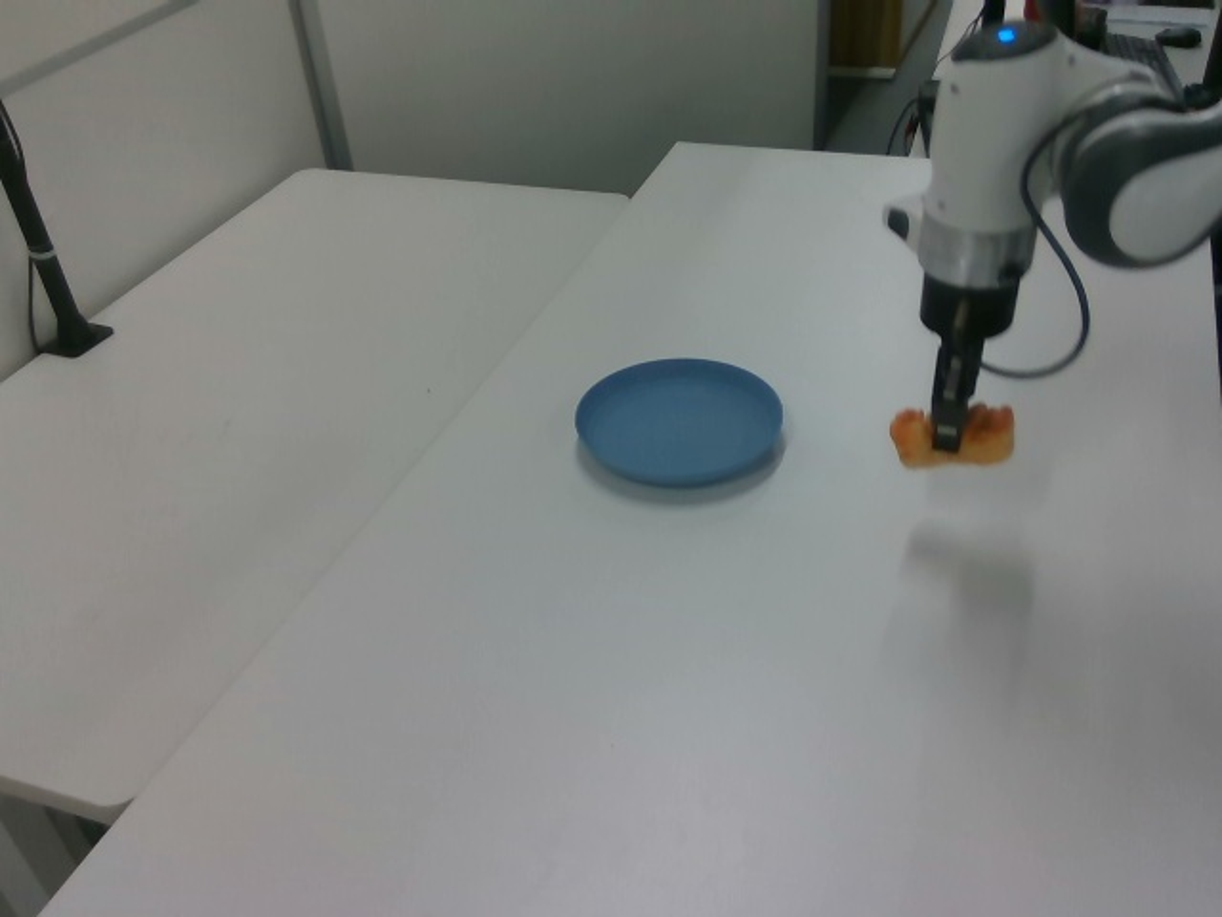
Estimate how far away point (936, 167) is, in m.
0.868
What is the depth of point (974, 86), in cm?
81.1
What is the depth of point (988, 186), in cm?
84.6
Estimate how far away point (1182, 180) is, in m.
0.744
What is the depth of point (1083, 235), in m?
0.790
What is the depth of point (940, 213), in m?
0.881
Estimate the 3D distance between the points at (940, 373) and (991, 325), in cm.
7.0
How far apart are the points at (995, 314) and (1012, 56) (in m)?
0.207
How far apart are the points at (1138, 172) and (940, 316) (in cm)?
21.4
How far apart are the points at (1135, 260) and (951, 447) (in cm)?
27.6
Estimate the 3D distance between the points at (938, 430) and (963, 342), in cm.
11.1
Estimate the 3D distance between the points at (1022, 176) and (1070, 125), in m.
0.046
